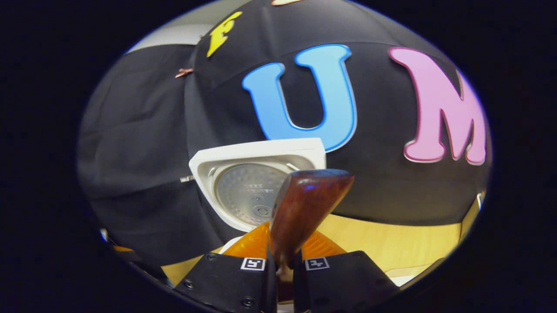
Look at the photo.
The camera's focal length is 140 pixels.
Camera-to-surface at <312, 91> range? around 0.277 meters
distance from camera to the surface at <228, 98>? around 0.441 meters
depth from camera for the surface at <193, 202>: around 0.681 meters
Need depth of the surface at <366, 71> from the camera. around 0.184 meters
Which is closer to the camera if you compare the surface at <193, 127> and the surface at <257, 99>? the surface at <257, 99>
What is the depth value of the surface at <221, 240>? around 0.725 meters
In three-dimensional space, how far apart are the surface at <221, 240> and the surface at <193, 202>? around 0.340 meters
